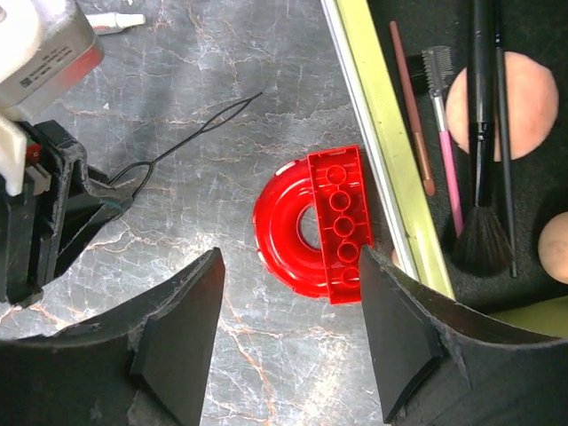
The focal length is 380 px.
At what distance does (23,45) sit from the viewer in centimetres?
11.4

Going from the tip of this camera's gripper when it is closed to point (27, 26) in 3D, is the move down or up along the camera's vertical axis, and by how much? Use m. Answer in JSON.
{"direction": "up", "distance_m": 0.072}

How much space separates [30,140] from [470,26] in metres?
0.22

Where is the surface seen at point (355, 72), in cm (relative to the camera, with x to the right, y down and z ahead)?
(3.4, -6.7, 18.2)

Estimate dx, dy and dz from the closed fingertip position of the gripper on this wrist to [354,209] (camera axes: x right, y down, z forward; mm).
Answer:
(42, -20, 93)

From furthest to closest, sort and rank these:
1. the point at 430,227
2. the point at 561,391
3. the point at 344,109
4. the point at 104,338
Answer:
the point at 344,109 → the point at 430,227 → the point at 104,338 → the point at 561,391

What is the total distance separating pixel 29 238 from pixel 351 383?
0.21 metres

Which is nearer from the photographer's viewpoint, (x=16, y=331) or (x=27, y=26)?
(x=27, y=26)

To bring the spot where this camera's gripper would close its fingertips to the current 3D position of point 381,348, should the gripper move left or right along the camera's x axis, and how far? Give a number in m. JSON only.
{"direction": "right", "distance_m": 0.026}

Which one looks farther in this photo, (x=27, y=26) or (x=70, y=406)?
(x=27, y=26)

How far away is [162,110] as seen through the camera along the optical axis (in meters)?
0.27

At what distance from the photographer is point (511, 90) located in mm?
203

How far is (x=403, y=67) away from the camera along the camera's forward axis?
224 mm

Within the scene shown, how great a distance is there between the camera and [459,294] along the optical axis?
0.752ft

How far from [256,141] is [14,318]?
0.23 meters

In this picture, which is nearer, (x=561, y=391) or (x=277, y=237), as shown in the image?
(x=561, y=391)

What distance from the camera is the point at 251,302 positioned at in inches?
10.69

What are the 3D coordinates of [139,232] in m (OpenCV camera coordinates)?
(-0.105, 0.015, 0.281)

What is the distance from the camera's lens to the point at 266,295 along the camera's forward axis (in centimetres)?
27.0

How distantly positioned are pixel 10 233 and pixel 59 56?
80 mm

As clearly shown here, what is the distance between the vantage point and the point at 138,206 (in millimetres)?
280

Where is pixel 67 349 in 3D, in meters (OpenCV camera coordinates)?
(-0.027, 0.017, 0.048)

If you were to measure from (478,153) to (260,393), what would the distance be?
21.5cm

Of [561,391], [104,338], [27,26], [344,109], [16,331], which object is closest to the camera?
[561,391]

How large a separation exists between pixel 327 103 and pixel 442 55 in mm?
74

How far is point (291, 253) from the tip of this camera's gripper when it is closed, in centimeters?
10.6

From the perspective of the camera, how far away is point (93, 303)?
0.954ft
